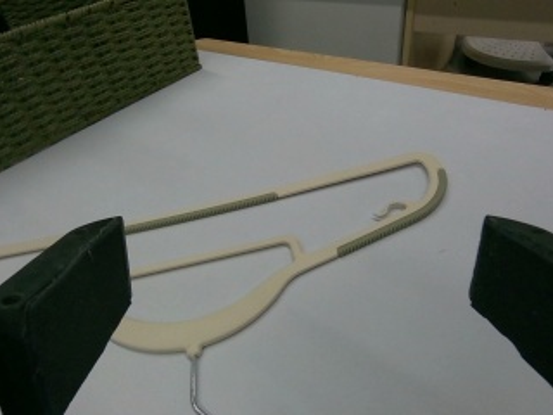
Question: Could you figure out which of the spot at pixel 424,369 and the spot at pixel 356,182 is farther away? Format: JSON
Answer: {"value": "spot at pixel 356,182"}

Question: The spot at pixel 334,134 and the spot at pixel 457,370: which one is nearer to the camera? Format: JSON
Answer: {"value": "spot at pixel 457,370"}

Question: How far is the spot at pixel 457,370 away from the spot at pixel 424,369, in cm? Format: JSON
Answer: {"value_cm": 1.5}

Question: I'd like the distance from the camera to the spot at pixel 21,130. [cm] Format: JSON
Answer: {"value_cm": 39.2}

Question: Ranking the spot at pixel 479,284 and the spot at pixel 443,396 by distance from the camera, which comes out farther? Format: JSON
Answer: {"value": "spot at pixel 443,396"}

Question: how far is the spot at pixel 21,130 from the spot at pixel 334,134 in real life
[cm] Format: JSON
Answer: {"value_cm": 33.1}

